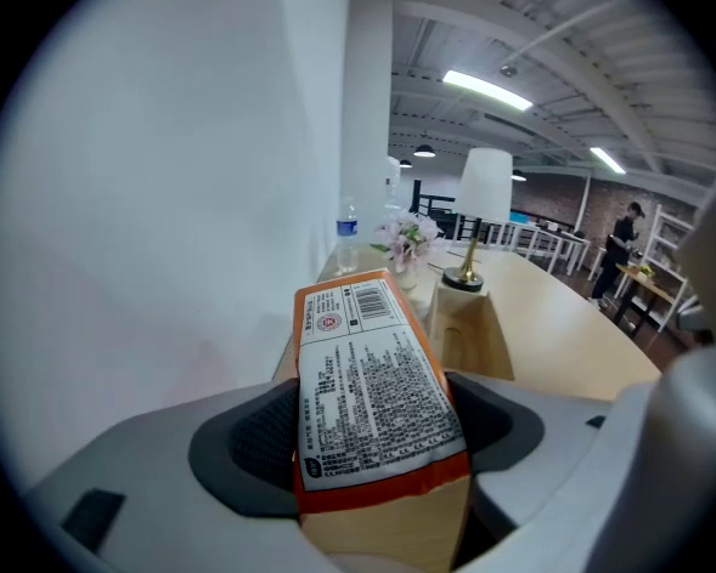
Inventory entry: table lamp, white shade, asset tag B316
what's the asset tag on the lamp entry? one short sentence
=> The lamp's asset tag is B316.
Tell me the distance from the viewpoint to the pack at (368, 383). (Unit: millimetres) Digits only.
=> 79
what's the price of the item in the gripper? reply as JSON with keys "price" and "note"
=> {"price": null, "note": "can't tell the price from the photo"}
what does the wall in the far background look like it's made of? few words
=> Brick, by the look of it.
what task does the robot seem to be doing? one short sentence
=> It seems to be picking up or moving a packaged item over a table.
